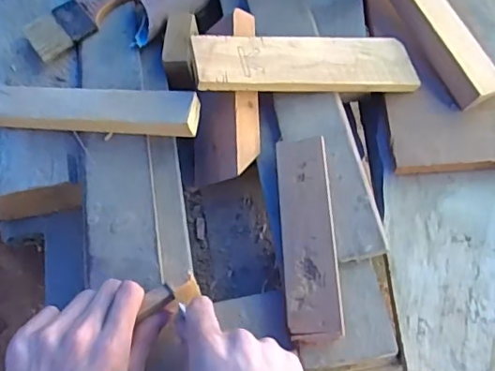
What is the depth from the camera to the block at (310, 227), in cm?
45.6
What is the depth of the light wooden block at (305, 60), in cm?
53.1
